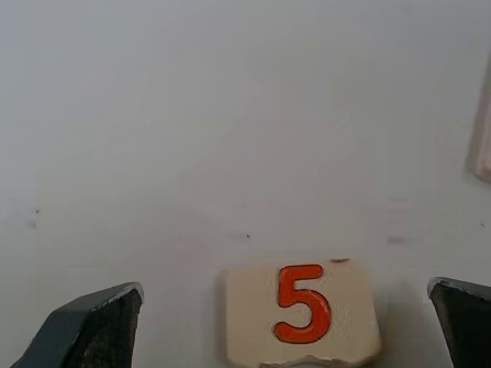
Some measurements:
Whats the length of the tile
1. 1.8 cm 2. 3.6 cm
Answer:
2. 3.6 cm
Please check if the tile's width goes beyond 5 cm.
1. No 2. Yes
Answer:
1. No
